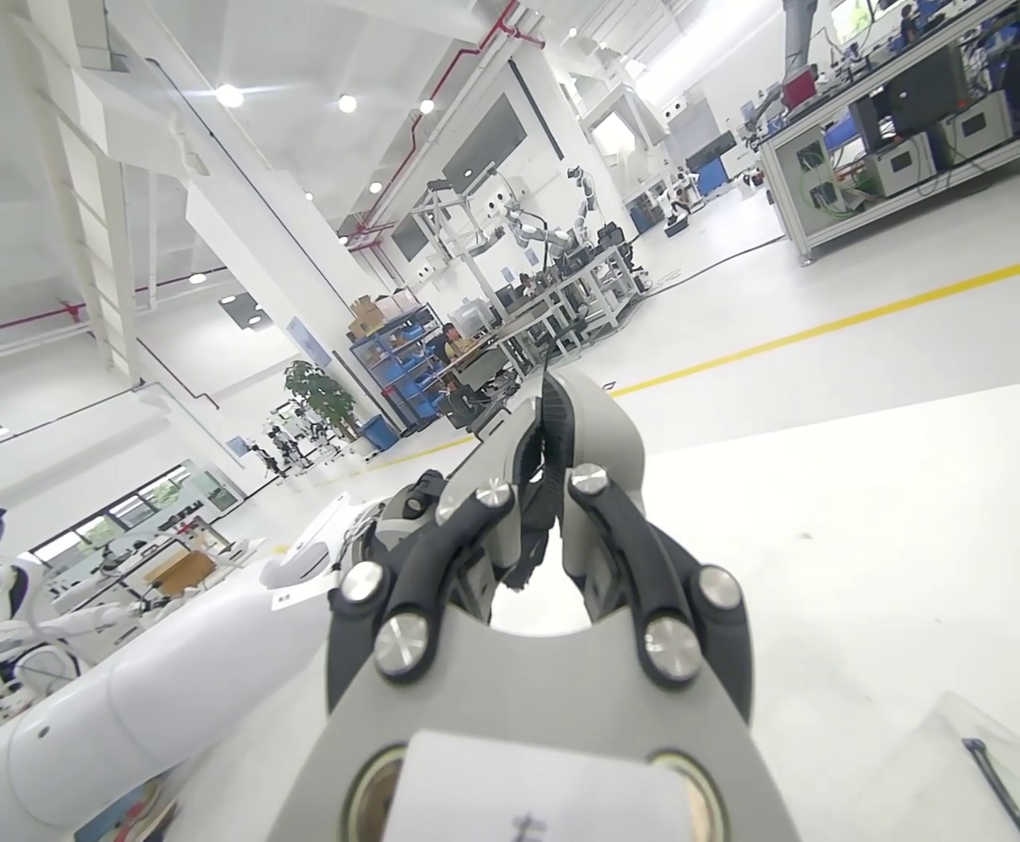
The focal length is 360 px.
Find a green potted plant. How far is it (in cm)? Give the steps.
Position in the image: (306, 381)
Endpoints: (287, 369), (355, 418)
Size in pixels = √((355 - 287)² + (418 - 369)²) = 84 px
Real size ≈ 111.0 cm
Distance = focal length × real size / size in pixels = 360 × 111.0 / 84 = 475.7 cm
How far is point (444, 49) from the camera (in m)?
5.820
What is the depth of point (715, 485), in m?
0.479
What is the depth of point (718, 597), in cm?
6.6
